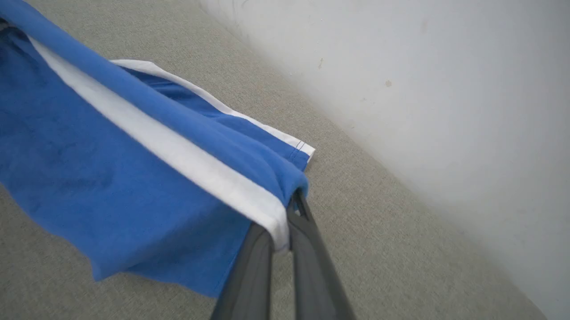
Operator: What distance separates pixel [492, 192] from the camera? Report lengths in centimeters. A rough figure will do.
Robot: 31cm
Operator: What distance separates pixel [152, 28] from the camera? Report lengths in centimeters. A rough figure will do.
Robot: 33cm
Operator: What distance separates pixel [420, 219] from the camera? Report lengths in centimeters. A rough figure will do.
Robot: 27cm
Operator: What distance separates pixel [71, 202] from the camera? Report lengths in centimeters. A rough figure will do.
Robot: 17cm
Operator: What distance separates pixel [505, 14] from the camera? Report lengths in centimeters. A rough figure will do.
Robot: 21cm
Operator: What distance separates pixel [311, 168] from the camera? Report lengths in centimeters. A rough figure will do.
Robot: 26cm
